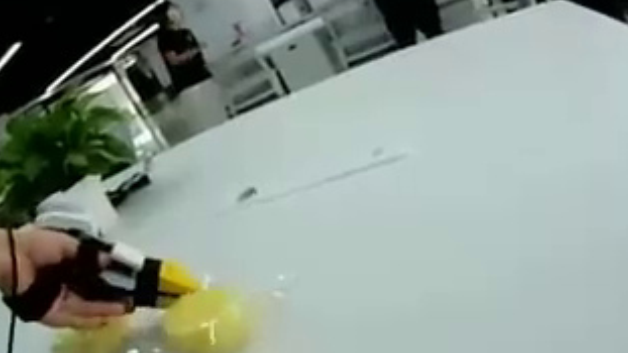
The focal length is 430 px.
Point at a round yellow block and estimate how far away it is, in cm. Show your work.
Location: (206, 325)
Endpoints: (164, 327), (249, 327)
Span in the image = 249 − 164 = 85 px
Real span ≈ 7.5 cm
Depth = focal length × real span ÷ span in the image = 430 × 7.5 ÷ 85 = 37.9 cm
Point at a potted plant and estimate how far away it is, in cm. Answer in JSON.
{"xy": [55, 146], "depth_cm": 81.5}
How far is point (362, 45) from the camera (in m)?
3.041
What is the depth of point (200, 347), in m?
0.352
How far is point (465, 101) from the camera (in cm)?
53.9
